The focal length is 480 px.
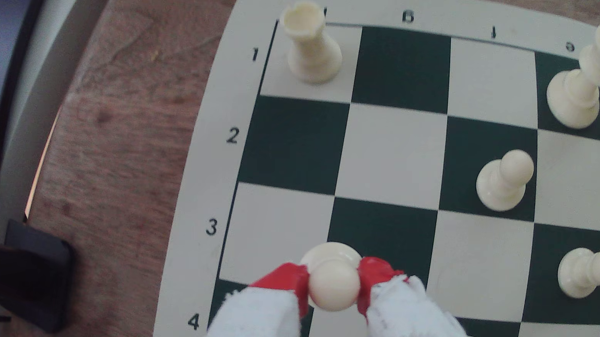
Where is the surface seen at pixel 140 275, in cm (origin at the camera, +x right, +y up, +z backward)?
(-6.4, -4.2, -17.6)

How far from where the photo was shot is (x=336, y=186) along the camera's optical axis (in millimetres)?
171

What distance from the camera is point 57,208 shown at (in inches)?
7.59

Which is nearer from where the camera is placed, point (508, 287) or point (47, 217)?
point (508, 287)

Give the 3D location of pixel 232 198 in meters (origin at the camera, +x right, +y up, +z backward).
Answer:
(-0.025, -0.011, -0.177)

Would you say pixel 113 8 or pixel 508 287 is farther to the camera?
pixel 113 8

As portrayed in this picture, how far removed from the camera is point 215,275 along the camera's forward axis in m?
0.169

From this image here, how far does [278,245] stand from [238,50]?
0.280 feet

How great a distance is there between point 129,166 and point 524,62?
0.563ft

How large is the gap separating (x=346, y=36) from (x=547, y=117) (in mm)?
89

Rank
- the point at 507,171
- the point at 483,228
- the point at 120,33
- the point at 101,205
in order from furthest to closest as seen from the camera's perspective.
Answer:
1. the point at 120,33
2. the point at 101,205
3. the point at 483,228
4. the point at 507,171

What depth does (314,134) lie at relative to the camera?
17.8 cm

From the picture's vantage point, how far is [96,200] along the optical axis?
18.9cm

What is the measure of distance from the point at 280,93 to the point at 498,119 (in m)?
0.086

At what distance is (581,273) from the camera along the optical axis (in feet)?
0.437

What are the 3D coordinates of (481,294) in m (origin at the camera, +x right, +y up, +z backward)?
(0.063, -0.044, -0.150)

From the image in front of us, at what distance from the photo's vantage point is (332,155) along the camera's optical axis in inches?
6.87

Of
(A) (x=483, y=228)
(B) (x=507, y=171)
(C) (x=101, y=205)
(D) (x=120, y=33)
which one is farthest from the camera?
(D) (x=120, y=33)

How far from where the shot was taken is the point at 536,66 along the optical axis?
17.0 centimetres

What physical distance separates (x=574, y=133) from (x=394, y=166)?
77 mm

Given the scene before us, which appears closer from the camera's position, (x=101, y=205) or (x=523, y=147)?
(x=523, y=147)

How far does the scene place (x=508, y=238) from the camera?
0.504ft

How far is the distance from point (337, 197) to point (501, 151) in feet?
0.211
